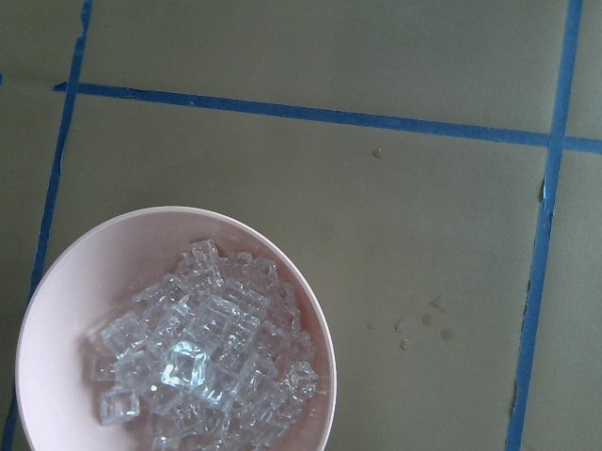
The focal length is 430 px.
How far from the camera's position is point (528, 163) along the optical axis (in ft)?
1.077

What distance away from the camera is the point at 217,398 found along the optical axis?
11.85 inches

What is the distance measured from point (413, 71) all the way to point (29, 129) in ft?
1.105

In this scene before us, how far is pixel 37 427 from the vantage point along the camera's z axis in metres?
0.276

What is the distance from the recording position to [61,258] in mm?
274

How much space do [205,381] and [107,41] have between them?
30.1 centimetres

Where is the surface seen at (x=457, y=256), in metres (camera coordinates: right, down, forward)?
(0.119, 0.024, 0.332)

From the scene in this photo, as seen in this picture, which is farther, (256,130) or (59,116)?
(59,116)

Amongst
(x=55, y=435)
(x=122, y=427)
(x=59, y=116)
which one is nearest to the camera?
(x=55, y=435)

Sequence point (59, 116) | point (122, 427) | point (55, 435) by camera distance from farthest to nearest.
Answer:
point (59, 116), point (122, 427), point (55, 435)

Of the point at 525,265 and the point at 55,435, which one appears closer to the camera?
the point at 55,435

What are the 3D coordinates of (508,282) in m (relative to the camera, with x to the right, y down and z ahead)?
(0.155, 0.044, 0.326)

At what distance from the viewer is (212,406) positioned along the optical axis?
0.305 m

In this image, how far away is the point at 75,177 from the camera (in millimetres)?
380

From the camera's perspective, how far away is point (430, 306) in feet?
1.091

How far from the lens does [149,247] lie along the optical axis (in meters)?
0.310

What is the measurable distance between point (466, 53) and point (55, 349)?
0.372 metres

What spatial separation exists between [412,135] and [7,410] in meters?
0.414

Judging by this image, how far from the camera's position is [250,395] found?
303mm

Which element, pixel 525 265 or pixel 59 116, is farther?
pixel 59 116

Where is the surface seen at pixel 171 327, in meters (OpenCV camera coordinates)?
(-0.093, 0.074, 0.312)

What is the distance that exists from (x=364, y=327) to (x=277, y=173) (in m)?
0.141

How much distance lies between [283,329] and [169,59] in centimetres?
24.7
